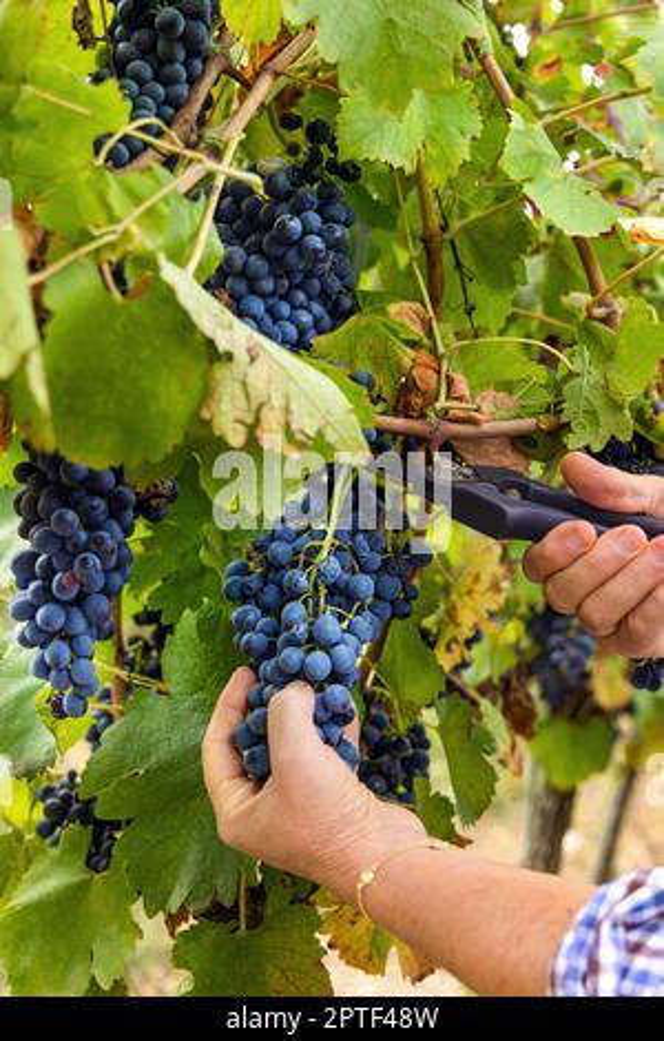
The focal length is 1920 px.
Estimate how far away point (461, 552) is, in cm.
148.1
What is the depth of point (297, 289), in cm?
102.9
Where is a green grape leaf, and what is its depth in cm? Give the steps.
Position in the image: (171, 774)
Opposite edges: (160, 909), (187, 612)
Size in the image = √((187 - 160)² + (909 - 612)²) = 298 px
True size ≈ 17.0 cm
Distance from the camera = focal length · true size / size in the image = 1920 · 17.0 / 298 = 109.5 cm
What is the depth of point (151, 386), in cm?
86.0
